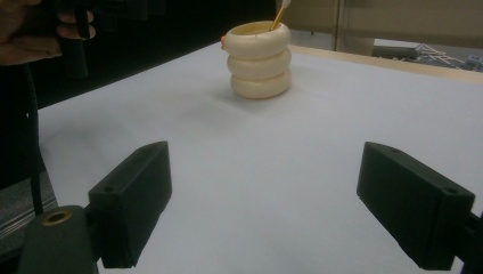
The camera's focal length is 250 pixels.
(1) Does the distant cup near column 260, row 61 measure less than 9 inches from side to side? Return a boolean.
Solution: true
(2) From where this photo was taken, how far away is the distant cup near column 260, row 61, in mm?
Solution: roughly 361 millimeters
